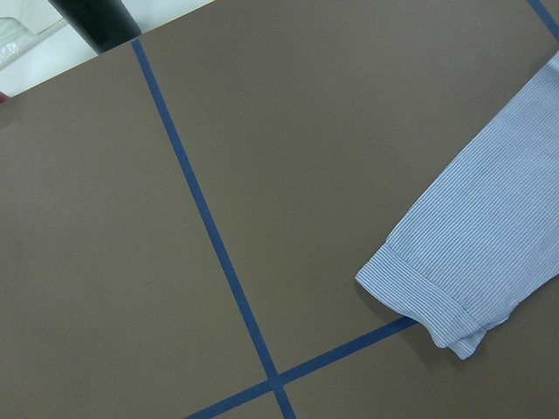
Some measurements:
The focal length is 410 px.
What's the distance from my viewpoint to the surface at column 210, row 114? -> The depth is 17 inches.
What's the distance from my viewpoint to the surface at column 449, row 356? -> The depth is 14 inches.
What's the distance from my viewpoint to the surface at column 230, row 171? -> The depth is 16 inches.
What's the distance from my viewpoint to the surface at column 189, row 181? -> The depth is 17 inches.
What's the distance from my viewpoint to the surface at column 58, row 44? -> The depth is 23 inches.
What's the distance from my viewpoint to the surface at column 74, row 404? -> The depth is 15 inches.
